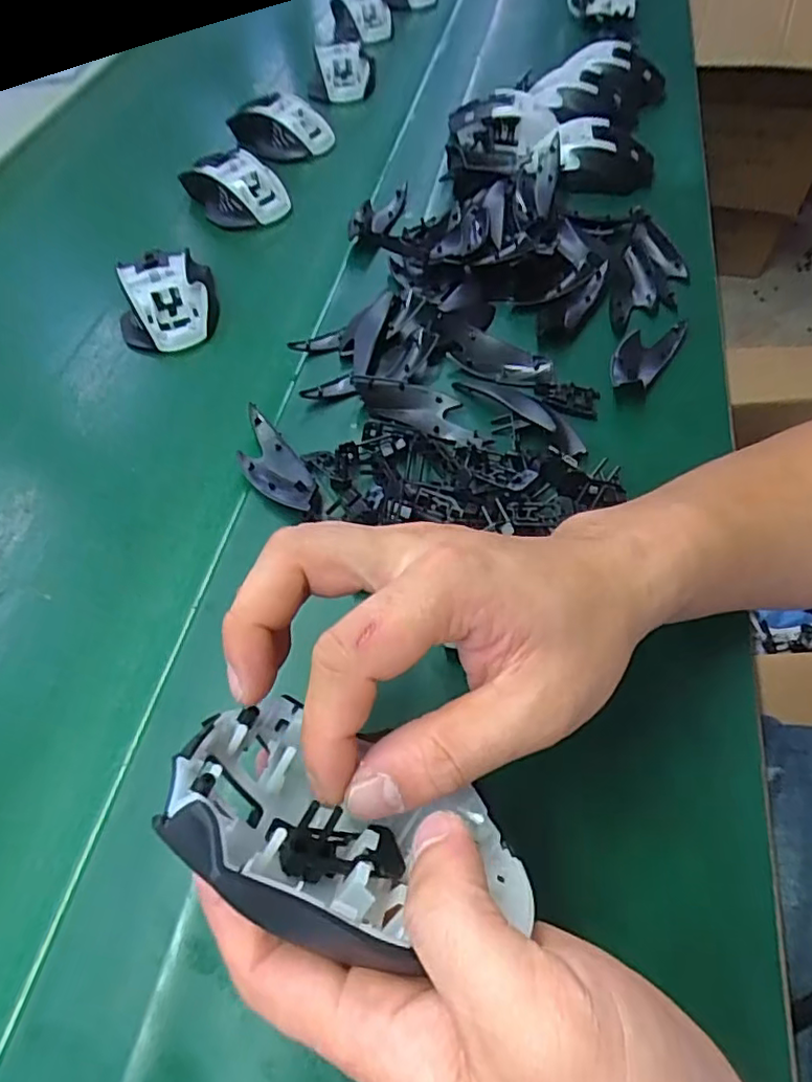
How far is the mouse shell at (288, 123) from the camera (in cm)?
61.7
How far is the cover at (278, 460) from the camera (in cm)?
39.2
